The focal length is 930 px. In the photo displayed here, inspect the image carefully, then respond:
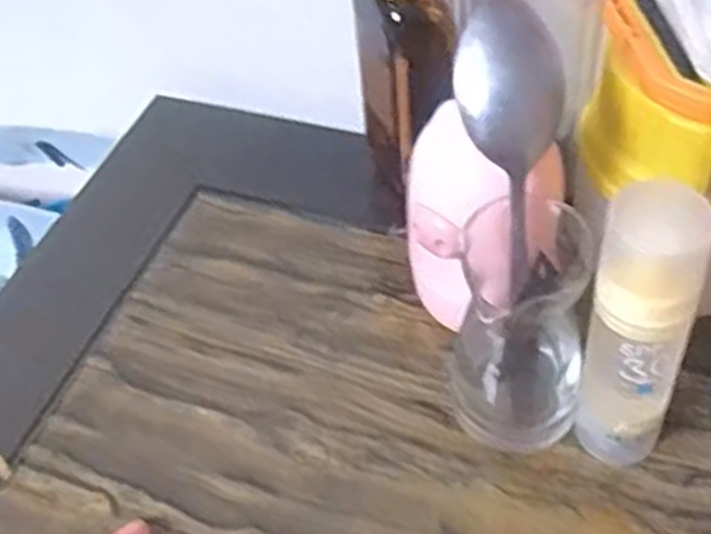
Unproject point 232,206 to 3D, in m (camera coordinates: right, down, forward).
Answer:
(-0.064, -0.031, 0.486)

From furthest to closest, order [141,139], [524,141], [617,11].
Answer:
[141,139]
[617,11]
[524,141]

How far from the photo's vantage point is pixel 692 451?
374 millimetres

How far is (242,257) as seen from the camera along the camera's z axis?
46.0cm

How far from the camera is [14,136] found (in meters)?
0.576

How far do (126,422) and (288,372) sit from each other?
7.2cm

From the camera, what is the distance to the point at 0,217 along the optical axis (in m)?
0.552

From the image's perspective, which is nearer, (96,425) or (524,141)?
(524,141)

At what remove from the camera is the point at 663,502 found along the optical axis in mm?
361

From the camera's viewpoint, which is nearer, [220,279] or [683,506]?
[683,506]

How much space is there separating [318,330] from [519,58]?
6.63 inches

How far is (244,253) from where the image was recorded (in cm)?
46.1

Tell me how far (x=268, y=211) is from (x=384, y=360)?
0.111 meters

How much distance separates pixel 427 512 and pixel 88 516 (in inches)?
5.30

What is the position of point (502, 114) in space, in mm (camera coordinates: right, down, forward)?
(52, -54, 324)

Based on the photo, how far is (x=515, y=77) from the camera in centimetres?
32.2

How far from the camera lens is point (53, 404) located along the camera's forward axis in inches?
16.28

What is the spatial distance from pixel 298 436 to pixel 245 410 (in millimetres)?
27

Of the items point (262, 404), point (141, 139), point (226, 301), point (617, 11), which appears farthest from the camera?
point (141, 139)

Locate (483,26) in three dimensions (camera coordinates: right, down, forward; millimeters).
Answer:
(45, -84, 321)

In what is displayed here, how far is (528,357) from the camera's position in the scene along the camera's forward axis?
36.6cm

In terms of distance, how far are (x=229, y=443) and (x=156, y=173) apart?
17.9 cm

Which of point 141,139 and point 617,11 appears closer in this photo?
point 617,11
